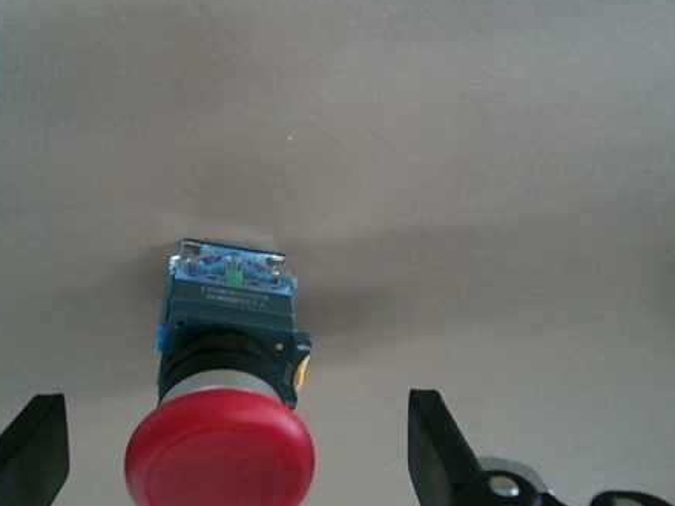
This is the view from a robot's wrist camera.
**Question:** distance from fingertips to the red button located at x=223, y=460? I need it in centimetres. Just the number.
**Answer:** 4.7

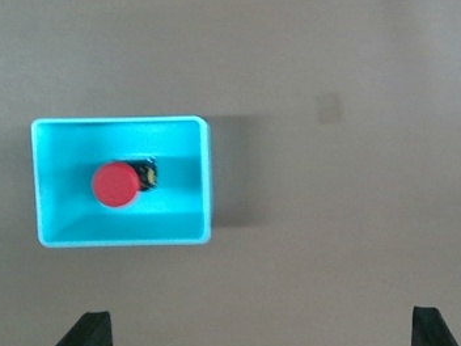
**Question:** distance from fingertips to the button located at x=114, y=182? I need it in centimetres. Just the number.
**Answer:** 29.2

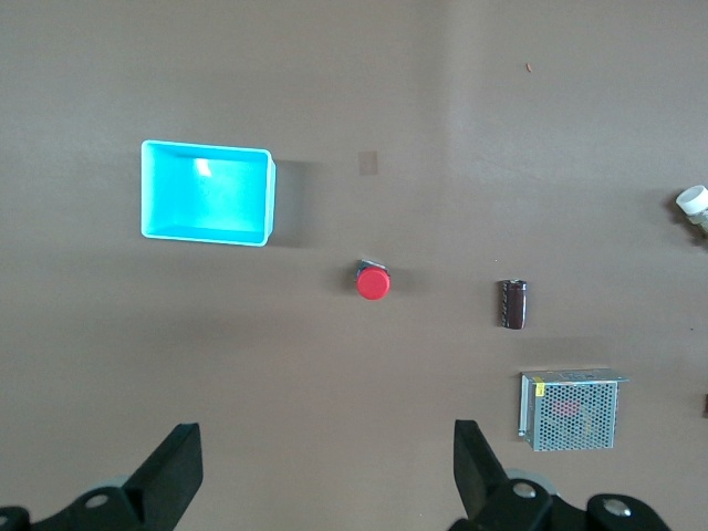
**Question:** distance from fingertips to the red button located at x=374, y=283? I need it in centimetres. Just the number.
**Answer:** 33.8

